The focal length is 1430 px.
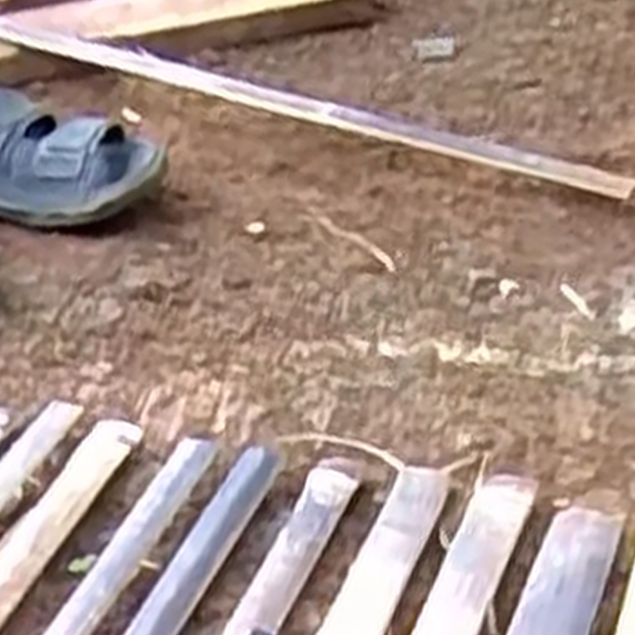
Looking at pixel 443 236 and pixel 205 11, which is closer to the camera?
pixel 443 236

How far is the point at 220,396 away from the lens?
3.020 ft

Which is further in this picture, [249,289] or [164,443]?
[249,289]

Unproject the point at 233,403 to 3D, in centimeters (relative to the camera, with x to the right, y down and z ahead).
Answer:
(-5.4, 5.5, 91.2)

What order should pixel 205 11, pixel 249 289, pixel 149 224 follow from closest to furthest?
pixel 249 289 → pixel 149 224 → pixel 205 11

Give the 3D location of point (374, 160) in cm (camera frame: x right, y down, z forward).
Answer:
(4.6, -12.8, 119.3)

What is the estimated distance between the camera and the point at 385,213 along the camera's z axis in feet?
3.680

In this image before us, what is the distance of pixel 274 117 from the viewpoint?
4.150 feet

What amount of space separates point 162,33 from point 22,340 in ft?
1.815

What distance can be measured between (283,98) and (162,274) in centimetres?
28.1

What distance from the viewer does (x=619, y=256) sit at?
103.8cm

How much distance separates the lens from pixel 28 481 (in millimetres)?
850

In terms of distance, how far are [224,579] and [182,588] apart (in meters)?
0.036

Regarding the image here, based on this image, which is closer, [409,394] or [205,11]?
[409,394]

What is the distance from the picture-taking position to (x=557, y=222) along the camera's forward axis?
1096 millimetres

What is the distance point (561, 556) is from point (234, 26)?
2.719ft

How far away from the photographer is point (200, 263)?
1077mm

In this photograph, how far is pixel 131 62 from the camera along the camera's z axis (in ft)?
4.422

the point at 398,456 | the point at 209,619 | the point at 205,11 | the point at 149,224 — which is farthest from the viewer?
the point at 205,11

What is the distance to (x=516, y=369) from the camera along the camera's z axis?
3.028ft

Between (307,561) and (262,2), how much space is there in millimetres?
790

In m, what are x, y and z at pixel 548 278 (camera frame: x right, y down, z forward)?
(0.161, -0.026, 1.014)

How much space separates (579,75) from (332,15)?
0.889 feet
